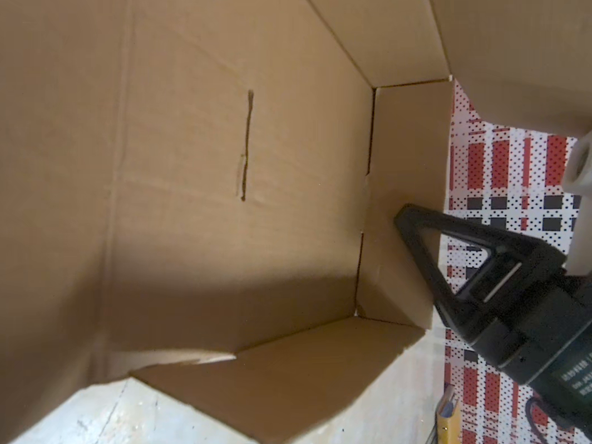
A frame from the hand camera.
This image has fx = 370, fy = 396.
is the surface at <236, 157> closer than 6.8 cm to the camera
True or false?
false
distance from camera to the surface at <377, 411>? Answer in a sentence.
From where the picture was taken, the surface at <377, 411> is about 37.5 cm away.
Checking: how far is the surface at <529, 206> from the surface at <377, 411>? Reply in plain English.
Straight-line distance, the surface at <529, 206> to the surface at <377, 411>: 41.5 cm.
